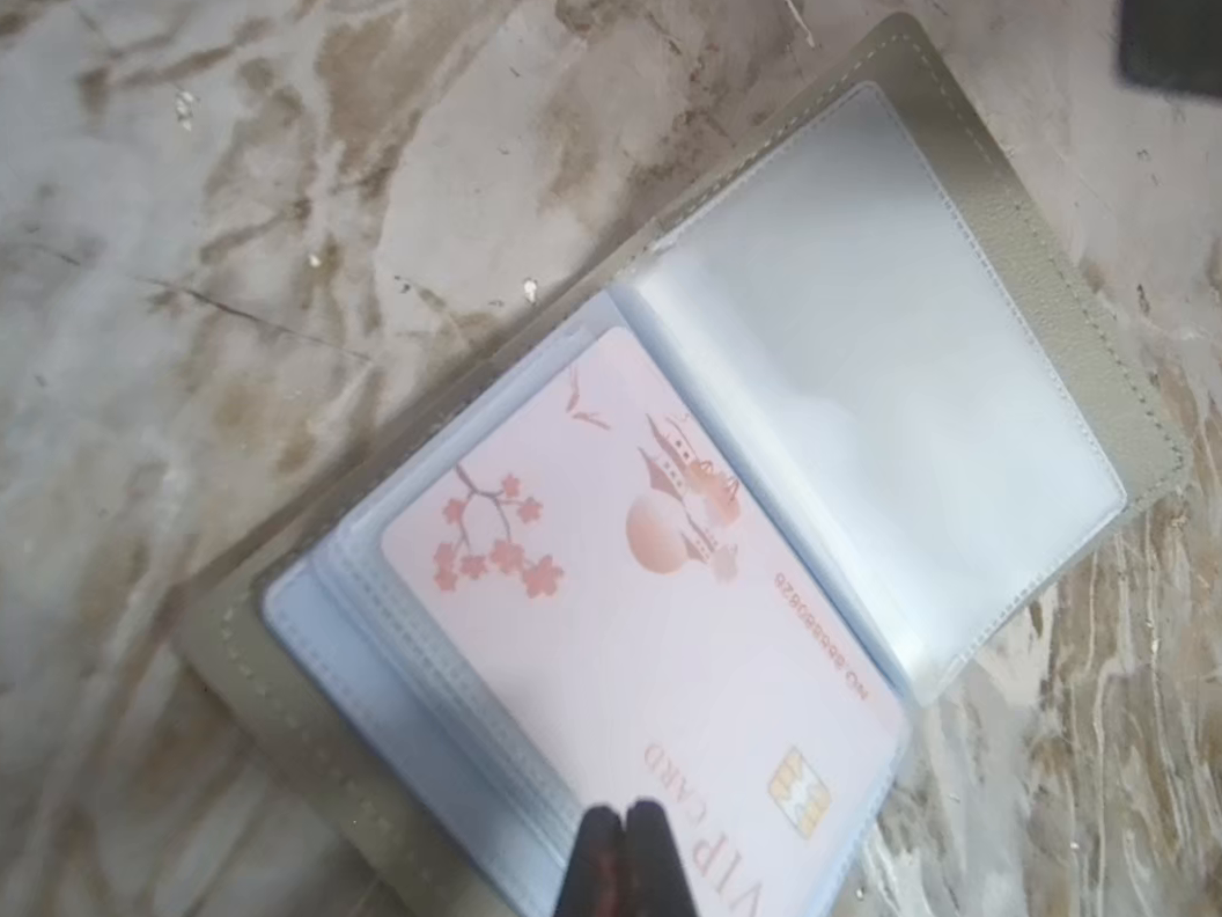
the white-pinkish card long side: 87 millimeters
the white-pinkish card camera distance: 120 millimeters
